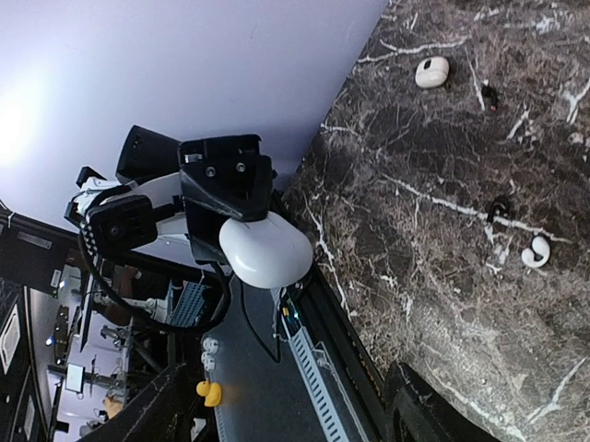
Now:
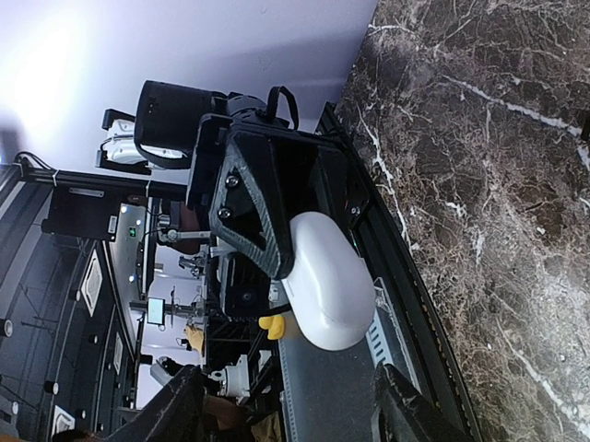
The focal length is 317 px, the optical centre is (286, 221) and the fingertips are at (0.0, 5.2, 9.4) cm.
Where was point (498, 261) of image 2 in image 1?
[424, 318]
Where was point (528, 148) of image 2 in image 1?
[447, 231]
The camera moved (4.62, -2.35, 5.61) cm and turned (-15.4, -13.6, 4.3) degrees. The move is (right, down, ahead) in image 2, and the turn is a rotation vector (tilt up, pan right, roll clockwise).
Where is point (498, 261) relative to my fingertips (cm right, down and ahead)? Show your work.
Match in image 1: (424, 318)
Lens distortion: too large to triangulate
Depth ≈ 22.3 cm
Right of the camera ≈ 17.8 cm
Down from the camera ≈ 3.4 cm
From the fingertips = (right, down, depth) - fingertips = (17.8, 3.4, 22.3) - (0.0, 5.2, 9.4) = (17.8, -1.8, 12.9) cm
Between the fingers? no
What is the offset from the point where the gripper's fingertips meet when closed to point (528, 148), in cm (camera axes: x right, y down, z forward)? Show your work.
Match in image 1: (447, 231)
Lens distortion: too large to triangulate
Depth ≈ 19.9 cm
Right of the camera ≈ 19.6 cm
Down from the camera ≈ -5.9 cm
From the fingertips = (right, down, depth) - fingertips = (19.6, -5.9, 19.9) - (0.0, 5.2, 9.4) = (19.6, -11.1, 10.5) cm
Between the fingers? no
